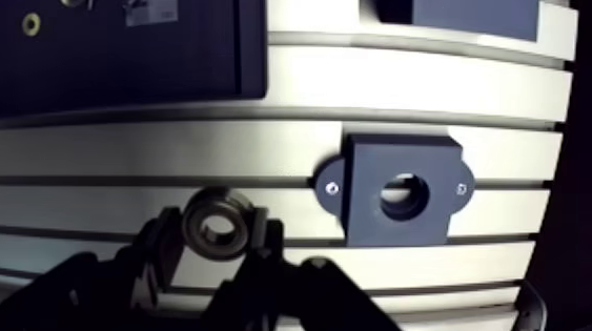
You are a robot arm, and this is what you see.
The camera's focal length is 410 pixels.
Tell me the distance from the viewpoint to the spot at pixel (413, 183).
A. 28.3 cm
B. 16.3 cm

A

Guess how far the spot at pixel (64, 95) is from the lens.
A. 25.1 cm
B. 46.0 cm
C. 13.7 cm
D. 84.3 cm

A

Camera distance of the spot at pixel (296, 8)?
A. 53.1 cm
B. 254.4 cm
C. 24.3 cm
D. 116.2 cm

C

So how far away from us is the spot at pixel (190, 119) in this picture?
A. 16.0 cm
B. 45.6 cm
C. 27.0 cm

C

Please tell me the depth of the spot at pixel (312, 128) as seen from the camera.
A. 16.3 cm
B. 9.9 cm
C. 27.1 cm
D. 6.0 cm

C

